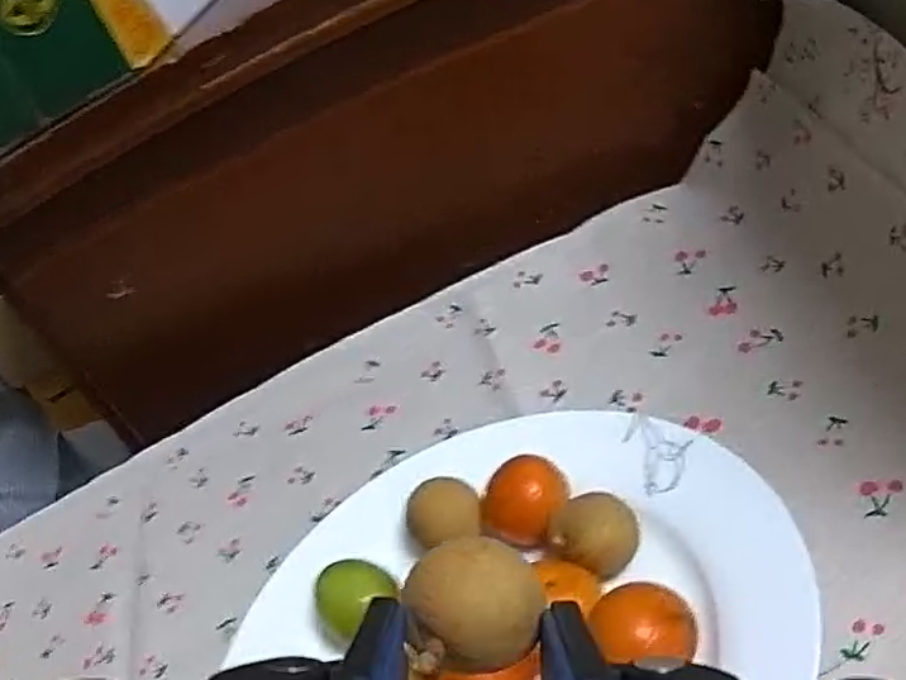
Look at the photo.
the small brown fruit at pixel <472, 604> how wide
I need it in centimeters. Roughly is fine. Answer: 2 centimeters
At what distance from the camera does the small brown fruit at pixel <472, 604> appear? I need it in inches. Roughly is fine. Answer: 6 inches
